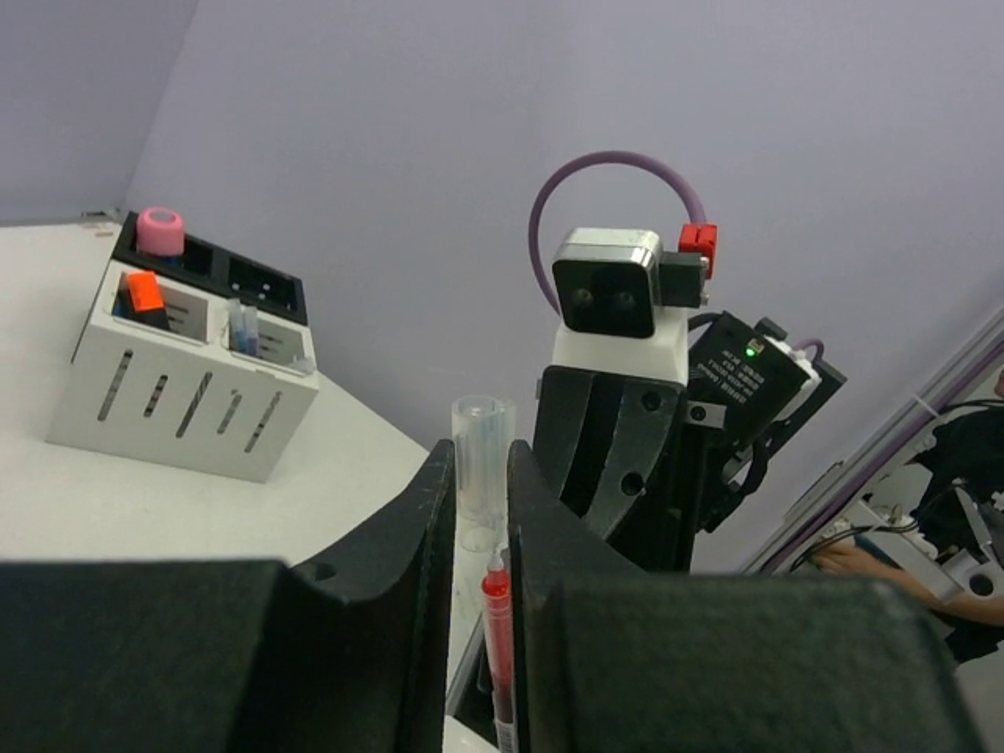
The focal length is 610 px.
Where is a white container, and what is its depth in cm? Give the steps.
Location: (154, 396)
Opposite edges: (165, 463), (222, 298)
Size in the image = √((222 − 165)² + (463 − 298)²) = 175 px
Real size ≈ 16.2 cm
Distance = focal length × real size ÷ size in the image = 610 × 16.2 ÷ 175 = 56.5 cm
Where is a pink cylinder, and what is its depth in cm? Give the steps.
Location: (159, 226)
Opposite edges: (160, 207), (160, 256)
Size in the image = 256 − 207 = 49 px
Real size ≈ 5.1 cm
Distance = focal length × real size ÷ size in the image = 610 × 5.1 ÷ 49 = 63.5 cm
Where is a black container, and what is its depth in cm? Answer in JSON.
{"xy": [210, 267], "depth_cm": 63.6}
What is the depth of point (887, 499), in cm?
78.5
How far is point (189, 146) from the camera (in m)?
0.858
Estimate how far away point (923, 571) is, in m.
0.741
